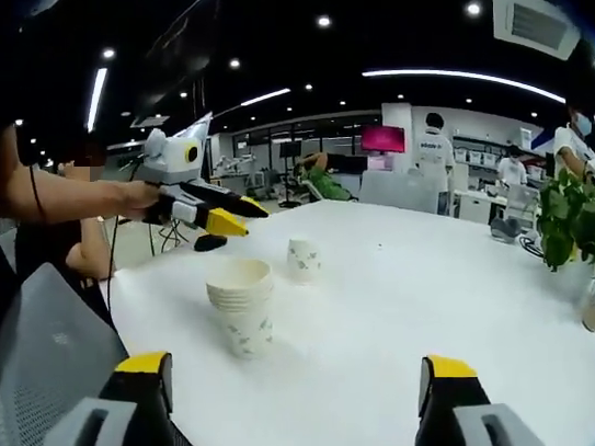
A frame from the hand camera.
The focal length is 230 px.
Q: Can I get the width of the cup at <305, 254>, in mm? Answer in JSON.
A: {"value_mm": 62}
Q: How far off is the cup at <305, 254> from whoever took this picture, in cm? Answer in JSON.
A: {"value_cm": 41.7}
